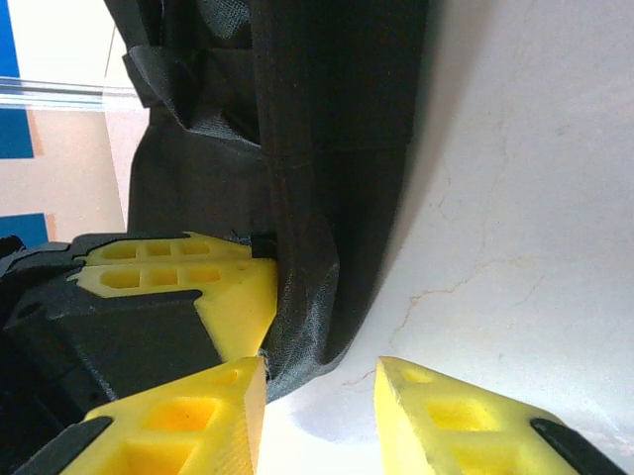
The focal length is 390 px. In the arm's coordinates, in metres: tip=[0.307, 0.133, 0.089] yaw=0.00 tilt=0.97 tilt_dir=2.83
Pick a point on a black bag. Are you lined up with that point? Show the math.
Black bag: at (280, 99)
Where the gripper would land if lowered vertically: (497, 306)
Offset right in the picture ≈ -0.040 m
Offset up in the picture ≈ 0.069 m
Picture right, in the arm's axes = (cos(yaw), sin(yaw)) = (cos(0.00), sin(0.00)) = (1.000, 0.000)
Picture up, in the arm's axes = (-sin(yaw), cos(yaw)) = (0.000, 1.000)
Move = offset right * picture right + offset up * picture up = -0.040 * (1.000, 0.000) + 0.069 * (0.000, 1.000) = (-0.040, 0.069) m
Target = tip + move = (0.307, 0.133) + (-0.040, 0.069) = (0.267, 0.202) m
Distance to move = sqrt((-0.040)^2 + 0.069^2) = 0.080 m
Lined up (within 0.02 m)? 0.080 >= 0.02, so no
